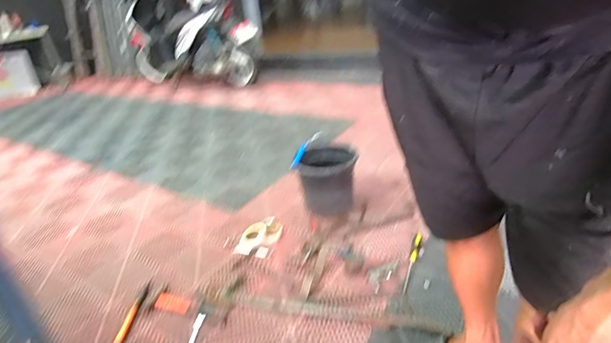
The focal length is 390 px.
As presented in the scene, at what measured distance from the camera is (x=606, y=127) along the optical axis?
41.6 centimetres

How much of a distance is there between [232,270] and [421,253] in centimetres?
64.4

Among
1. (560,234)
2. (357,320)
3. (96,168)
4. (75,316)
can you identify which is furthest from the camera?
(96,168)

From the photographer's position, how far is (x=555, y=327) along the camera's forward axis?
0.354 m

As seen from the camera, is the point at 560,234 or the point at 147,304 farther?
the point at 147,304

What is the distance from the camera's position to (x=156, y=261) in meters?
1.444

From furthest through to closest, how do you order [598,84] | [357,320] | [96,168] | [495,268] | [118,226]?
[96,168] > [118,226] > [357,320] > [495,268] > [598,84]

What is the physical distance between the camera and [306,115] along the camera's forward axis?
289.0 cm

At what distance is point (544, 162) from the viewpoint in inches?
18.58

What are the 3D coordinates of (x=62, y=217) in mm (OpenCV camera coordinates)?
(-1160, 221, 1838)

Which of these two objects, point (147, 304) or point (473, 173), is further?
point (147, 304)

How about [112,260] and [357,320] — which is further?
[112,260]

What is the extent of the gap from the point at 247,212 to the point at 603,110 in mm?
1390

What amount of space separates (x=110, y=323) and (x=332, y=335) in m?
0.681

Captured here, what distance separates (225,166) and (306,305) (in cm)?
123.0

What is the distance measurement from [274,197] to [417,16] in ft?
4.426

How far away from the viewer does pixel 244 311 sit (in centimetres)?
117.0

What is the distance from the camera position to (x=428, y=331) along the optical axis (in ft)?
3.354

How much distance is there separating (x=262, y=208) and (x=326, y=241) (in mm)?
388

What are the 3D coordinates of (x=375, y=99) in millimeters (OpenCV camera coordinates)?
(517, -526, 2831)

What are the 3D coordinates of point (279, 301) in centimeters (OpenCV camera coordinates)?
(-8.0, 40.1, 118.5)

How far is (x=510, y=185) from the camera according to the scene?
51.1cm

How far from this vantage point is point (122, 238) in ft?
5.295
